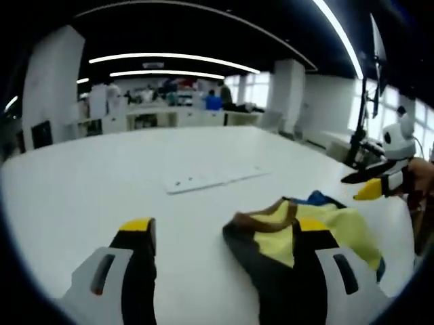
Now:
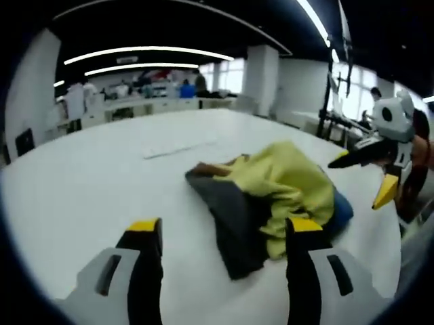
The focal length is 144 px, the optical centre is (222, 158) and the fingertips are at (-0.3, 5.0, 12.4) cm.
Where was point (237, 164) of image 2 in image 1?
[280, 215]
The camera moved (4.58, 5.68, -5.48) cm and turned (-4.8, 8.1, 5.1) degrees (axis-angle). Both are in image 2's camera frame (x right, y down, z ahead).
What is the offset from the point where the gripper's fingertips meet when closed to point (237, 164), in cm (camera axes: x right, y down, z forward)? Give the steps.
In image 1: (280, 215)
Lens distortion: too large to triangulate
Estimated depth ≈ 29.3 cm
Right of the camera = (x - centre x) · depth / focal length = (237 - 222) · 29.3 / 144 = 3.1 cm
Down from the camera = (y - centre y) · depth / focal length = (164 - 158) · 29.3 / 144 = 1.2 cm
Offset = (right, down, depth) - fingertips = (3.1, 1.2, 29.3) - (-0.3, 5.0, 12.4) = (3.4, -3.8, 16.9) cm
Is that point where the fingertips would close? no
